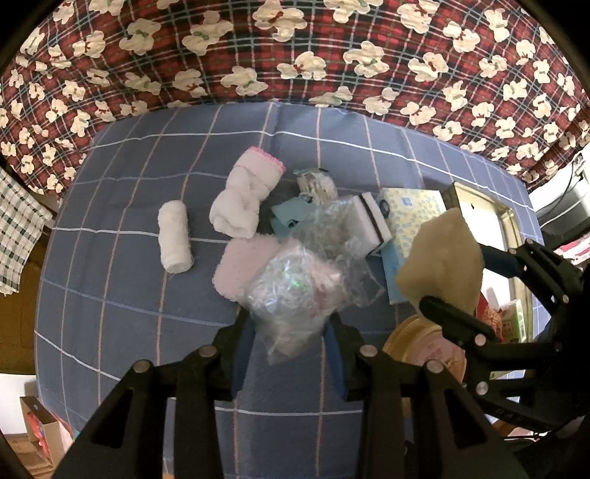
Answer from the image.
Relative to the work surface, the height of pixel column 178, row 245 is 2.3 centimetres.
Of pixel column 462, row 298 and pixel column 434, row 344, pixel column 434, row 344 is lower.
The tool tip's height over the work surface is 10.3 centimetres.
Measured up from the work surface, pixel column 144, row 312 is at 0.0 centimetres.
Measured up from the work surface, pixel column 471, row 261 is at 13.9 centimetres.
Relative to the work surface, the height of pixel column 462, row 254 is 14.2 centimetres.
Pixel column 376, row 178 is 0.0 centimetres above the work surface.
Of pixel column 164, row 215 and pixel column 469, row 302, pixel column 164, row 215 is lower.
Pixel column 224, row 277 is 2.9 centimetres above the work surface.
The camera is 23.7 centimetres above the work surface.
